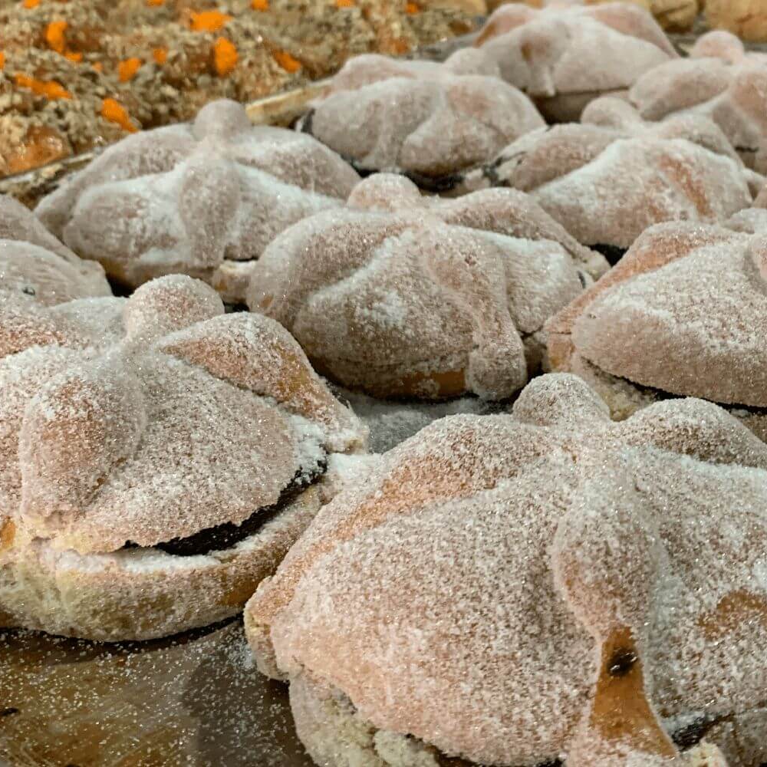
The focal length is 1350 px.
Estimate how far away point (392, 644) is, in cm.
28.5
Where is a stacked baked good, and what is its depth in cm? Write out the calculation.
Position in the image: (423, 289)
Edges: (247, 296), (604, 268)
Size in the image = sqrt((604 - 247)^2 + (296 - 268)^2) = 358 px
Real size ≈ 10.9 cm
Distance from the camera = focal length * real size / size in the image = 1350 * 10.9 / 358 = 41.1 cm
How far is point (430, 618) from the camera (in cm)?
28.5
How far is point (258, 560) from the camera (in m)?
0.336
